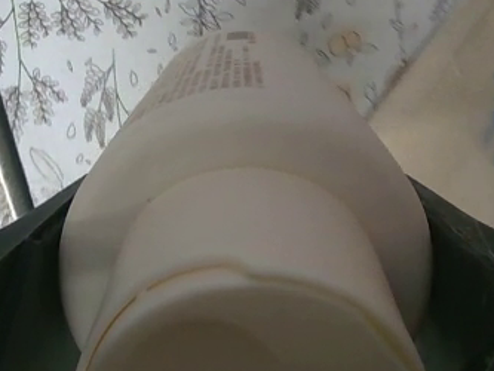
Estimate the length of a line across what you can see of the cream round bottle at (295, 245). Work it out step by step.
True span: about 6.8 cm
Edges: (61, 245), (429, 245)
Span in pixels = 429 - 61 = 368 px
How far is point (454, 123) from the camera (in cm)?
24.4
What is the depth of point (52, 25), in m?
0.24
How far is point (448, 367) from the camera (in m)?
0.10
